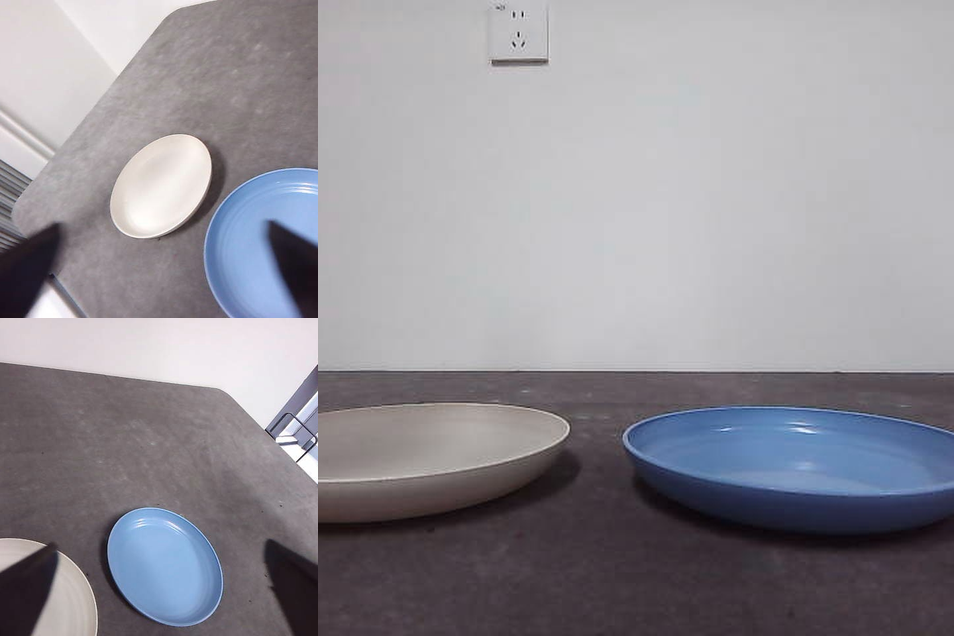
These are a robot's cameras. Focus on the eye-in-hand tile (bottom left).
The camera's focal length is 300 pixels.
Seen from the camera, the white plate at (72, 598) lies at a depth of 15.2 inches.
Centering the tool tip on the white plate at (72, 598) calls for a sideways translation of 4.6 inches to the left.
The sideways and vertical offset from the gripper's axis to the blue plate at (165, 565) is 0.1 inches to the right and 9.1 inches down.
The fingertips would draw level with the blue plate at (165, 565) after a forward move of 11.7 inches.
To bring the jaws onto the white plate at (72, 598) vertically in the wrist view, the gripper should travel 8.2 inches down.
